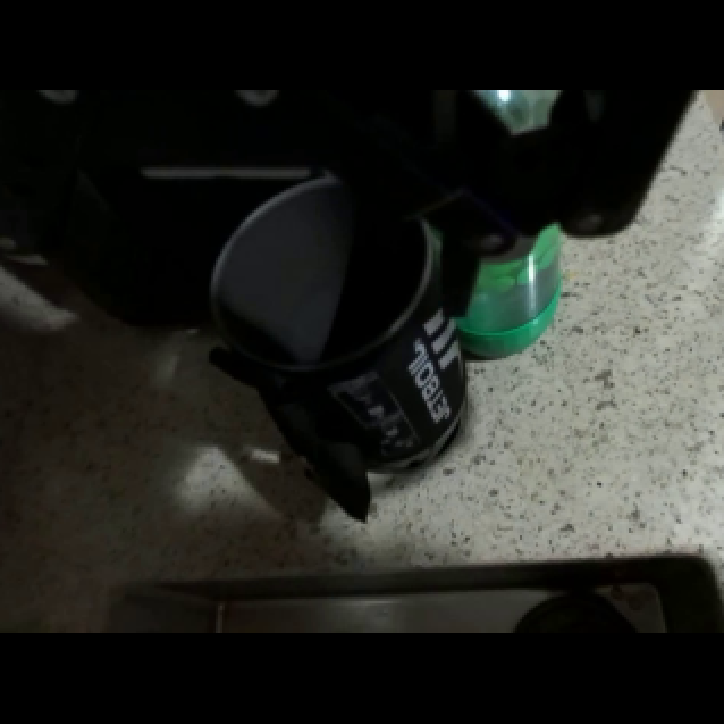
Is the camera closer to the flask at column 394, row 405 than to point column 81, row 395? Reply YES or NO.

YES

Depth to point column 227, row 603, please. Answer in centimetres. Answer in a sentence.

The camera is 53.2 centimeters from point column 227, row 603.

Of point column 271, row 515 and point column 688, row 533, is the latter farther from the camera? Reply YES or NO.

NO

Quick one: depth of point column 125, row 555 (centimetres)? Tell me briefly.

41.8 centimeters.

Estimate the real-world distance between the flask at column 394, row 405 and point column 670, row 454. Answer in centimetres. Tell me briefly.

19.3 centimeters or so.

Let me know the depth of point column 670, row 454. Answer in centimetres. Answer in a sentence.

Its depth is about 33.3 centimeters.

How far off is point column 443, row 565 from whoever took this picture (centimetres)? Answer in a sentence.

The depth is 34.5 centimeters.

